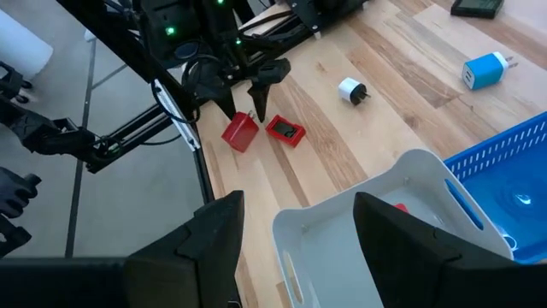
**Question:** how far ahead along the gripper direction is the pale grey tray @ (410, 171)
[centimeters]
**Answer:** 21.2

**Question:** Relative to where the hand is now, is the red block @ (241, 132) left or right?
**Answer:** left

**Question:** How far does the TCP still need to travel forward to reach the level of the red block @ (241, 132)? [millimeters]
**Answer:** 366

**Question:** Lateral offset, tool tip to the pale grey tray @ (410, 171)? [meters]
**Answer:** 0.155 right

